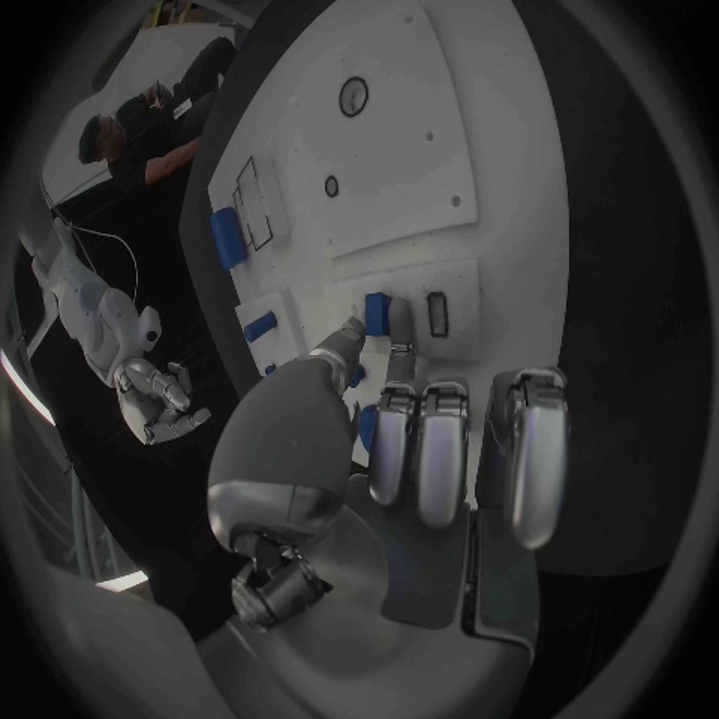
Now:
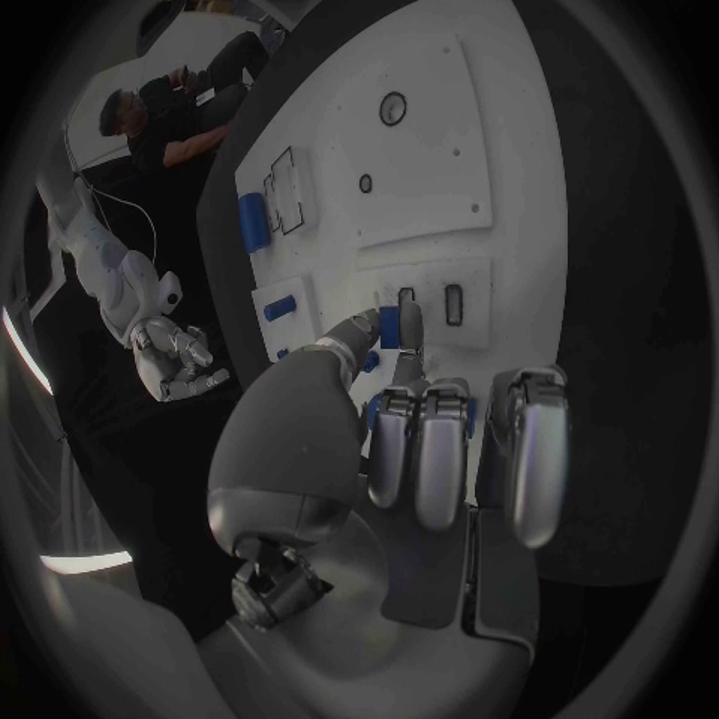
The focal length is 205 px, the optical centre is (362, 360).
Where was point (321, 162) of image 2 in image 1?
[286, 168]
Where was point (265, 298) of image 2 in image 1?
[248, 315]
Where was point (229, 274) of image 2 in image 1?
[214, 289]
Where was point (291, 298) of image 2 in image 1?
[271, 315]
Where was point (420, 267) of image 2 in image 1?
[398, 275]
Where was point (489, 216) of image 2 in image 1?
[473, 210]
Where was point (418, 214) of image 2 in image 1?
[391, 216]
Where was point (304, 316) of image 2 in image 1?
[286, 332]
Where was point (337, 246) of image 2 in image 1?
[311, 256]
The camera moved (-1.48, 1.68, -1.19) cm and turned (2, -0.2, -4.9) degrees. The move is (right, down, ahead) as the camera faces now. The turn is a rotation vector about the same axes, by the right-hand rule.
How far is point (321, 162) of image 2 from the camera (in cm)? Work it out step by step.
Same point in image 1: (286, 168)
Lens distortion: too large to triangulate
Depth ≈ 16.0 cm
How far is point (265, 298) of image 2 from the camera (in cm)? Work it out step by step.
Same point in image 1: (248, 315)
Lens distortion: too large to triangulate
Depth ≈ 28.3 cm
